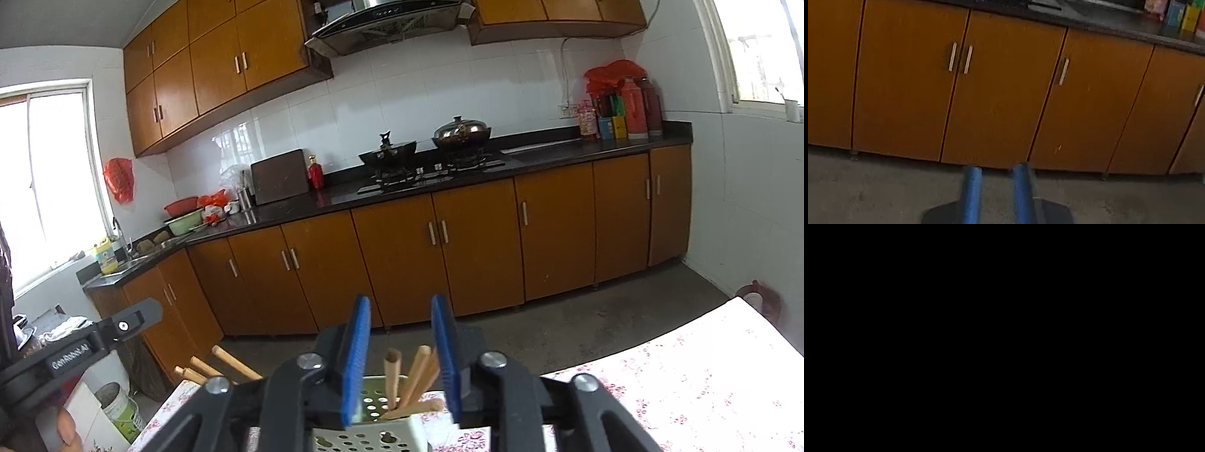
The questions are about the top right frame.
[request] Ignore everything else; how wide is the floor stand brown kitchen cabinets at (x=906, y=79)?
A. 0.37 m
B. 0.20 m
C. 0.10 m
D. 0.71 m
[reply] A. 0.37 m
